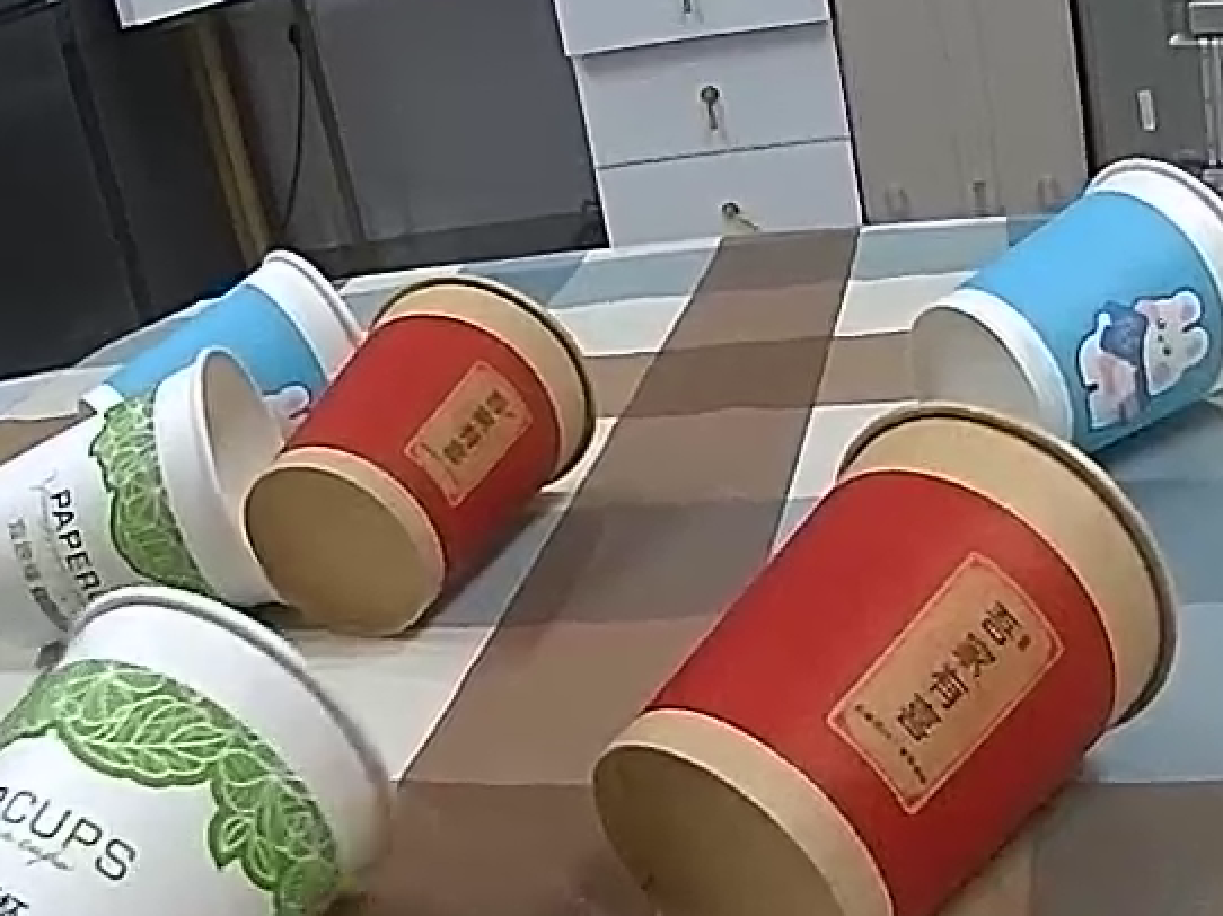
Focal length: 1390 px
Q: Which way must the camera pan, right or left, for the white-green cup at x=132, y=495 to arrive at the middle of the frame?
A: left
Q: After a quarter turn counterclockwise, is the red paper cup at x=459, y=414 above or below the white-green cup at x=132, y=495?
A: above
